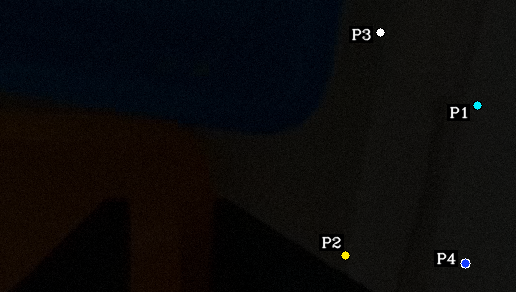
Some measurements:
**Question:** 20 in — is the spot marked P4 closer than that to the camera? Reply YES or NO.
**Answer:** YES.

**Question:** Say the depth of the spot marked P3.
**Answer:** I'd estimate 11.5 in.

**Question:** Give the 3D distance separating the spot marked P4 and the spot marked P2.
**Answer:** The distance is about 2.0 in.

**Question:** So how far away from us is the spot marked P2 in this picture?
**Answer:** 12.3 in or so.

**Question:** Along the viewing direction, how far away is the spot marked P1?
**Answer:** 11.6 in, roughly.

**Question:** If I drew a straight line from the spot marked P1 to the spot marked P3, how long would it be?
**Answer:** roughly 2.0 in

